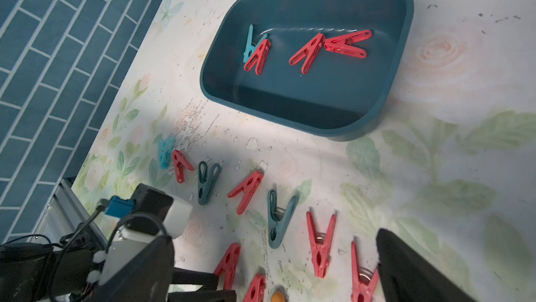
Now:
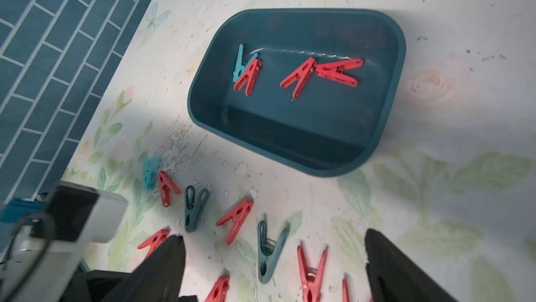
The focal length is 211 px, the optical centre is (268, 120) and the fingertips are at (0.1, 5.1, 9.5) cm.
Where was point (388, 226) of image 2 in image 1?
[397, 189]
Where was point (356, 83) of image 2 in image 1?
[365, 54]
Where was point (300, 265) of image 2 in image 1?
[309, 230]
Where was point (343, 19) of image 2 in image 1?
out of view
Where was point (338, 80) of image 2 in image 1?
[346, 53]
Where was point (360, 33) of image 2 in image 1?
[368, 3]
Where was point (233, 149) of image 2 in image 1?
[244, 125]
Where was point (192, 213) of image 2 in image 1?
[205, 186]
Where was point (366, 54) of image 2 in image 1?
[375, 25]
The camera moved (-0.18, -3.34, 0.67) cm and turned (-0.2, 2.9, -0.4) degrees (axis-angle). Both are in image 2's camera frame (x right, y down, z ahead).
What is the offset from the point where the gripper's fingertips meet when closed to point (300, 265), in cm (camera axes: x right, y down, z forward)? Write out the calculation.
In image 1: (309, 230)
Lens distortion: small
Corrected for the turn = (309, 230) rotated by (0.2, -2.9, 0.4) degrees = (297, 228)
Disparity in y = 228 − 265 = -37 px
Pixels from centre = 228 − 120 = 108 px
Depth = (focal length × move down − pixels from centre × move ahead) ÷ disparity = (211 × (-3.34) − 108 × 0.67) ÷ (-37) = (-704.74 − 72.36) ÷ (-37) = -777.1 ÷ (-37) = 21.0 cm
Right of the camera ≈ 3.2 cm
Down from the camera ≈ 13.4 cm
From the fingertips = (right, down, depth) − fingertips = (3.2, 13.4, 21.0) − (0.1, 5.1, 9.5) = (3.1, 8.3, 11.5) cm
Between the fingers? no
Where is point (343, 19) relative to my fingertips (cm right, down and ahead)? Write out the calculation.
In image 1: out of view, so can't triangulate
Depth ≈ 23.0 cm
Right of the camera ≈ 8.2 cm
Down from the camera ≈ -10.3 cm
From the fingertips = (right, down, depth) − fingertips = (8.2, -10.3, 23.0) − (0.1, 5.1, 9.5) = (8.1, -15.4, 13.5) cm
Between the fingers? no
